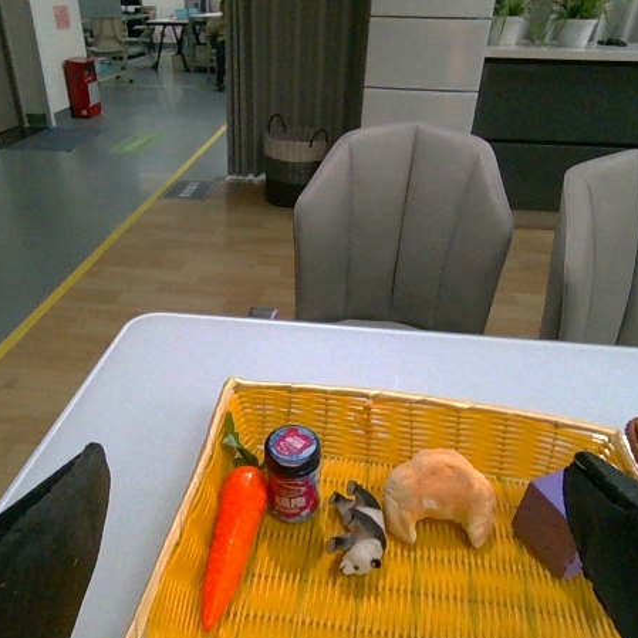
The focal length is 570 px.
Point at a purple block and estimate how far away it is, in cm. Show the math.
Position in the image: (539, 522)
Endpoints: (534, 480), (553, 575)
Apparent size = sqrt((553 - 534)^2 + (575 - 480)^2) = 97 px
Actual size ≈ 7.8 cm
Distance from the camera = focal length * actual size / apparent size = 570 * 7.8 / 97 = 45.8 cm
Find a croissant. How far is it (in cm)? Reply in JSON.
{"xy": [439, 495], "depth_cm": 47.5}
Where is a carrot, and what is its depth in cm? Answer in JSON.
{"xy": [233, 543], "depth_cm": 45.1}
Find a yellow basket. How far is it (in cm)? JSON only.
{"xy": [182, 625], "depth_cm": 39.6}
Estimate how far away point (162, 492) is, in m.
0.555
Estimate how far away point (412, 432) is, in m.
0.558
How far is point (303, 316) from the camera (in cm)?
113.1
